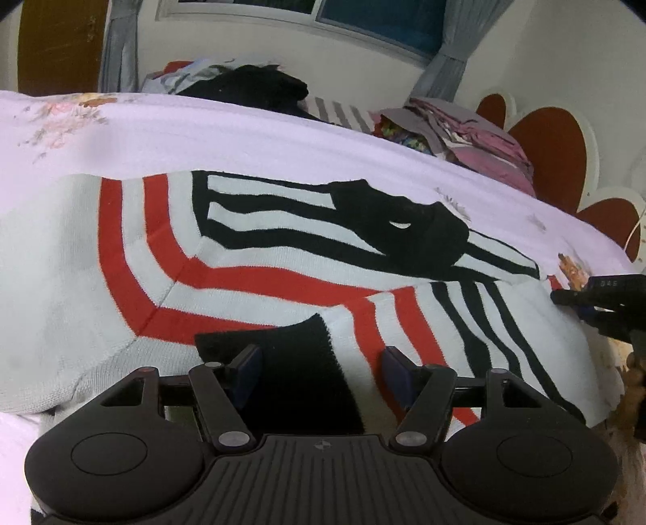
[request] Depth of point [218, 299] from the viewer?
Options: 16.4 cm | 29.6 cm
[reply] 16.4 cm
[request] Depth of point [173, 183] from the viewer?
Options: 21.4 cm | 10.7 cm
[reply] 21.4 cm
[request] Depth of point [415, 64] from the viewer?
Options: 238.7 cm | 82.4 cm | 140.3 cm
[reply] 140.3 cm
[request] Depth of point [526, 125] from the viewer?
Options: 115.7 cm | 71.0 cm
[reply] 115.7 cm
